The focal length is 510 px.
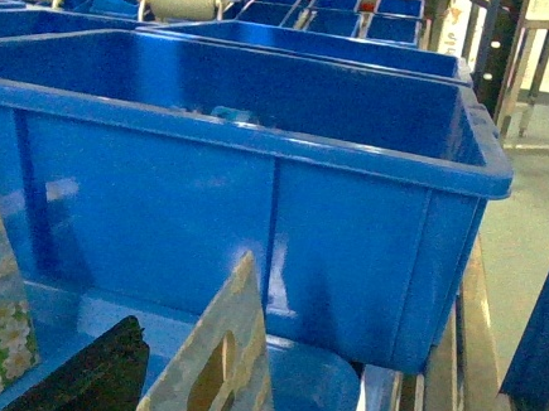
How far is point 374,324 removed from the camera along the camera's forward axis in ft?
1.162

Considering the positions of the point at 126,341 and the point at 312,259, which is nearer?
the point at 126,341

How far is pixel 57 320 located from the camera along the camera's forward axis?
0.409m

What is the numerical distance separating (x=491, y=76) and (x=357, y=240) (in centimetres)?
52.6

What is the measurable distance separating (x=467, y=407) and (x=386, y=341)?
0.235ft

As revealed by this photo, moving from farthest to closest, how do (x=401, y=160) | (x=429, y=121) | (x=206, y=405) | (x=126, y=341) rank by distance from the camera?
(x=429, y=121) → (x=401, y=160) → (x=206, y=405) → (x=126, y=341)

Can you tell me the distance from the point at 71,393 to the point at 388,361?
1.061ft

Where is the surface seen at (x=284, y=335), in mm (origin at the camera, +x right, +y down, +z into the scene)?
(8, 98, 377)

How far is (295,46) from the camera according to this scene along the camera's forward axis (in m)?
0.935

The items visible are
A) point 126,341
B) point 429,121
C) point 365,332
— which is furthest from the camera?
point 429,121

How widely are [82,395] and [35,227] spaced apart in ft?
1.186

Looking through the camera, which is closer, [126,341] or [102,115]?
[126,341]

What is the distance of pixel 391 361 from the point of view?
1.199 feet

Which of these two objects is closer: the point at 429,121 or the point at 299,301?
the point at 299,301

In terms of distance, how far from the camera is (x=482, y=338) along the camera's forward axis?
1.373ft

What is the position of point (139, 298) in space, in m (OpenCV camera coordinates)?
(-0.105, 0.073, 0.402)

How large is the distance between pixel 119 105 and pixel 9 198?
0.133 metres

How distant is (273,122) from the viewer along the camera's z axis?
2.240 feet

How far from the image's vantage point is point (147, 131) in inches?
12.94

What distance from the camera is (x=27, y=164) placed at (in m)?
0.379

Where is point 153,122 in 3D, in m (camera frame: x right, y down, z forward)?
(-0.076, -0.052, 0.326)

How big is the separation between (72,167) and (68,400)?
32.0cm

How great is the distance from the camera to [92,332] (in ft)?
1.315
